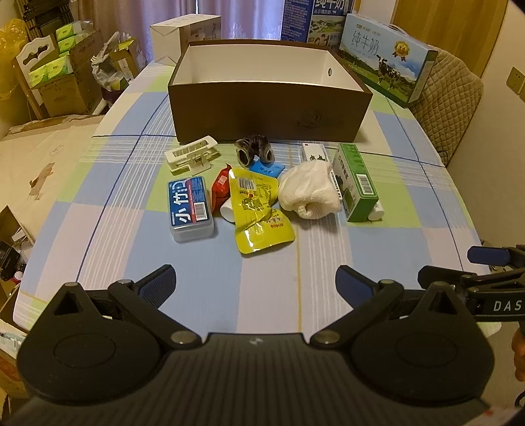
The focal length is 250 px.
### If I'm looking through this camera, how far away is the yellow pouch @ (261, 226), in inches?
12.1 in

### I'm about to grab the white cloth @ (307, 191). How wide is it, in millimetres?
73 mm

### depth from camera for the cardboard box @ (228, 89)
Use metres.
0.342 m

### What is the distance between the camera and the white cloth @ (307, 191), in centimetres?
29.3 cm

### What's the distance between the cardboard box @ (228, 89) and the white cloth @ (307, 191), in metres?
0.198 m

